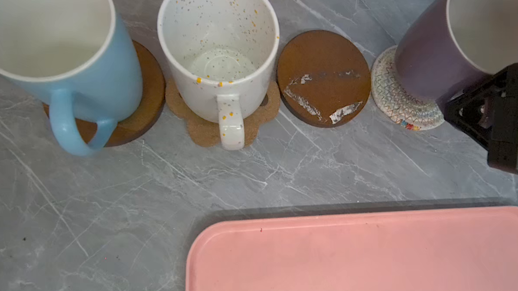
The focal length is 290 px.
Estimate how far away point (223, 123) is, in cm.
21.0
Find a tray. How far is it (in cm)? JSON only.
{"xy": [287, 283], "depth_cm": 27.7}
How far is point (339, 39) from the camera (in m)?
0.34
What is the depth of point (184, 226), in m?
0.28
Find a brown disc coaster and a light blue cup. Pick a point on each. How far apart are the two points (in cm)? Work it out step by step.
Brown disc coaster: at (322, 65), depth ≈ 33.0 cm
Light blue cup: at (44, 27), depth ≈ 22.6 cm
Offset across the image ≈ 22.8 cm
Depth offset = 33.0 - 22.6 = 10.4 cm
Straight-line distance = √(offset across the image² + depth offset²) = √(22.8² + 10.4²) = 25.1 cm
